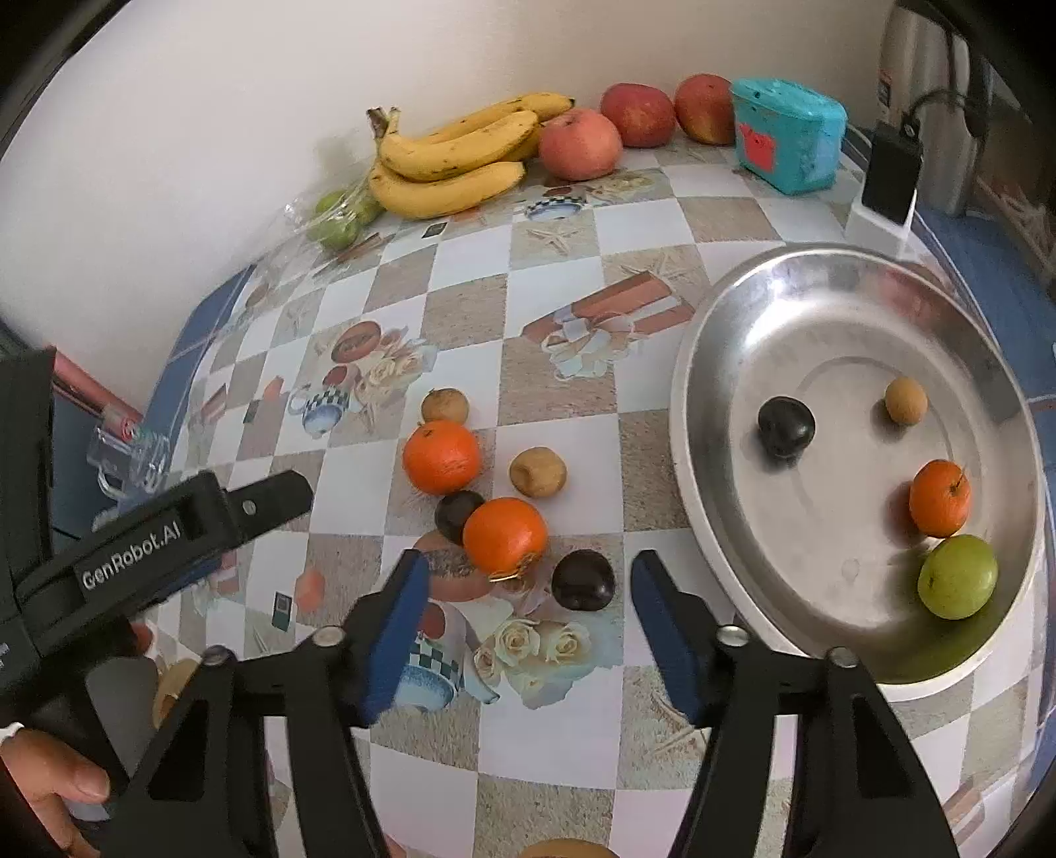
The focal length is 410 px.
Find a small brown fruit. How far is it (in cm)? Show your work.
Position in the image: (536, 472)
Edge pixels: (522, 451), (554, 494)
Size in pixels = sqrt((554 - 522)**2 + (494 - 451)**2) = 54 px
Actual size ~ 2.4 cm
Distance from the camera = focal length * actual size / size in pixels = 410 * 2.4 / 54 = 18.2 cm
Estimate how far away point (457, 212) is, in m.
0.334
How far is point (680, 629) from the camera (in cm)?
7.5
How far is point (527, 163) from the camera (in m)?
0.339
